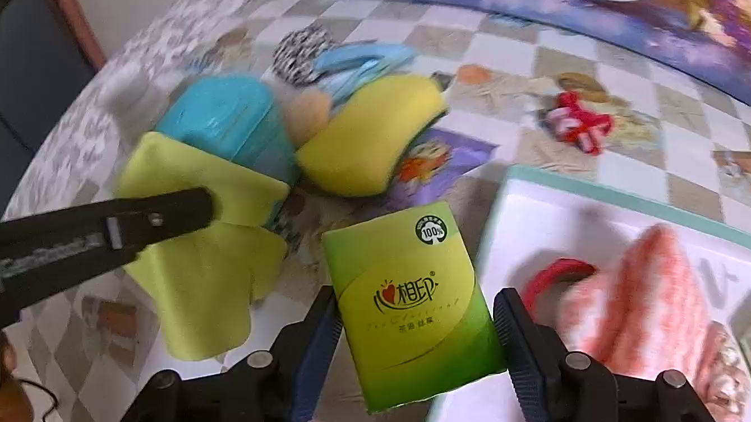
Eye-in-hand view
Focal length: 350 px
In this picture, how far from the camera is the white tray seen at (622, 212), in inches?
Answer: about 7.9 inches
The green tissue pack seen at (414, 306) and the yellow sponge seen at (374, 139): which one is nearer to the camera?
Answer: the green tissue pack
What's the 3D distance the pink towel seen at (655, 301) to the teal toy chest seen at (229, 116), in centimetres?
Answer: about 23.7 centimetres
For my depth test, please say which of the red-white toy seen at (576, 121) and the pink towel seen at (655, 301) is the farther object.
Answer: the red-white toy
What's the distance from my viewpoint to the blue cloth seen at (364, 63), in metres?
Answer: about 0.237 metres
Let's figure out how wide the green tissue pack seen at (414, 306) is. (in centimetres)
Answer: about 4.5 centimetres
